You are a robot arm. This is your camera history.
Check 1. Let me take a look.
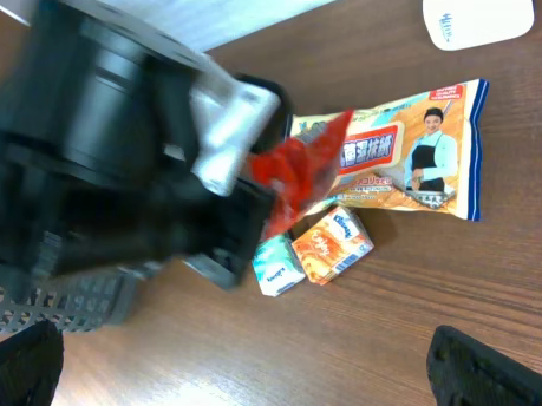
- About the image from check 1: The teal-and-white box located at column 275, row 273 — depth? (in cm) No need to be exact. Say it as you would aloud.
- Forty-four centimetres
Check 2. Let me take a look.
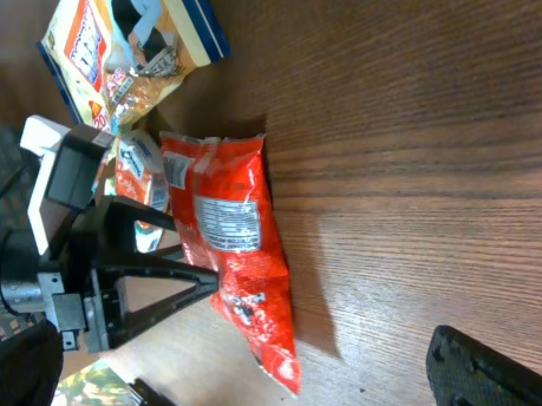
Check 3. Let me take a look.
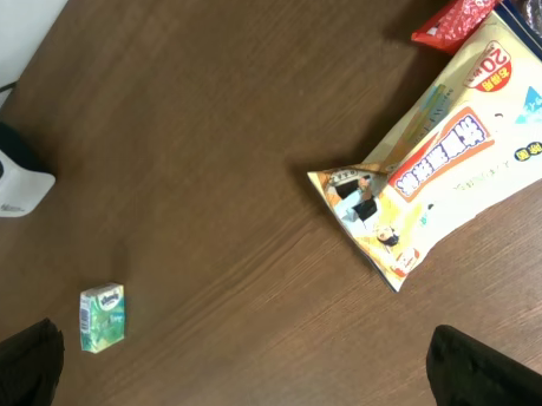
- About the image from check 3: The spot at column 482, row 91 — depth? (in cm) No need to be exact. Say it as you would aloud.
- Thirty-one centimetres
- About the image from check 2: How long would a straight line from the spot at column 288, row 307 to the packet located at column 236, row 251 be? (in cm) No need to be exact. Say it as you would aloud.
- Six centimetres
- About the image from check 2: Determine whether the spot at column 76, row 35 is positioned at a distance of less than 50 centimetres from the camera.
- Yes
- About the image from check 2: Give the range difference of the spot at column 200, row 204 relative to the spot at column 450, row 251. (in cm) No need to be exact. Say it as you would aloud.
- Seven centimetres
